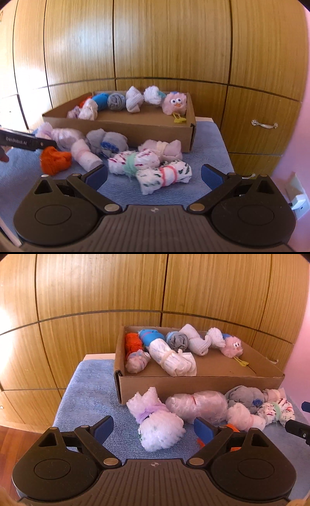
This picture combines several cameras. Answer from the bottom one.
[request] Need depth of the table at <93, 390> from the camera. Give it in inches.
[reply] 8.2 inches
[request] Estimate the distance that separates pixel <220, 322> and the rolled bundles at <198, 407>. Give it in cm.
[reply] 32.2 centimeters
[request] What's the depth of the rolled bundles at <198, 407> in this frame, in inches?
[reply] 6.1 inches
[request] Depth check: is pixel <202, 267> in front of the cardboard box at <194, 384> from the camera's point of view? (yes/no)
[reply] no
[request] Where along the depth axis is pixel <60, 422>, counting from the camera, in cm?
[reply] 15.4 centimeters
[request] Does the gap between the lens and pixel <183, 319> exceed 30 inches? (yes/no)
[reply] no
